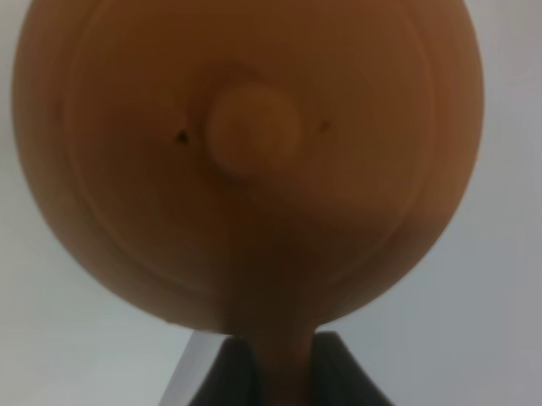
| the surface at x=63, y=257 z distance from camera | 25.7 centimeters. |
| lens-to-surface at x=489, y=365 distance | 42.4 centimeters. |
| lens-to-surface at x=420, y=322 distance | 38.6 centimeters. |
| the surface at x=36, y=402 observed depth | 31.8 centimeters. |
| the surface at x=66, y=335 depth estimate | 29.7 centimeters. |
